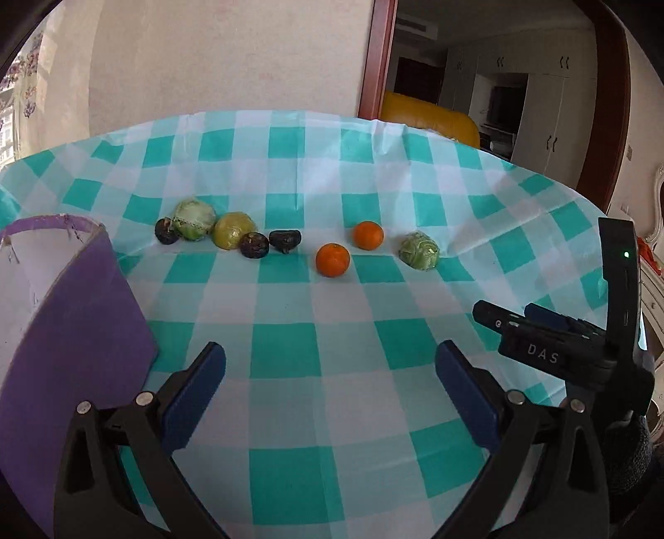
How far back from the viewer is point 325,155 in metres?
0.367

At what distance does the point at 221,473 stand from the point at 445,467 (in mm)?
153

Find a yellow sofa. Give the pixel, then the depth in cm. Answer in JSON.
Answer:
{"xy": [427, 117], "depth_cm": 114.2}

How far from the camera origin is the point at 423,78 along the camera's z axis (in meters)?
3.122

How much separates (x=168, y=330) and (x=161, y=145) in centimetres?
31.9

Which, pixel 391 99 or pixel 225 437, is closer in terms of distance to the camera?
pixel 225 437

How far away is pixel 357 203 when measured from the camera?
0.375 m

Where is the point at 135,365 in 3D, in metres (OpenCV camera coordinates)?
(-0.145, 0.069, 0.140)

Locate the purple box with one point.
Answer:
(79, 331)

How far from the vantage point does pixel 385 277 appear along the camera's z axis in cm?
29.9

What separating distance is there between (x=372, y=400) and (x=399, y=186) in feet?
1.035

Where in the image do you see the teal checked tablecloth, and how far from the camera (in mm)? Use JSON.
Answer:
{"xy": [290, 355], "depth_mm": 200}

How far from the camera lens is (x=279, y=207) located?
360 mm

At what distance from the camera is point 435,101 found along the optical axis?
10.832ft

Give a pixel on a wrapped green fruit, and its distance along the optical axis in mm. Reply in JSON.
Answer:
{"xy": [418, 250], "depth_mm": 315}

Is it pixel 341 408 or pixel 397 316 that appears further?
pixel 397 316

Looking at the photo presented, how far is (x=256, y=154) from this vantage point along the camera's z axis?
0.348 meters

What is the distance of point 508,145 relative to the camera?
193.8 centimetres

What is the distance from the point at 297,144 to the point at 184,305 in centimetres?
28.1

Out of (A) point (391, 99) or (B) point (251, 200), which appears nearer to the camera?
(B) point (251, 200)

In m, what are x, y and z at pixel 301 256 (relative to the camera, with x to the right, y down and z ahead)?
(-0.036, -0.020, 0.312)
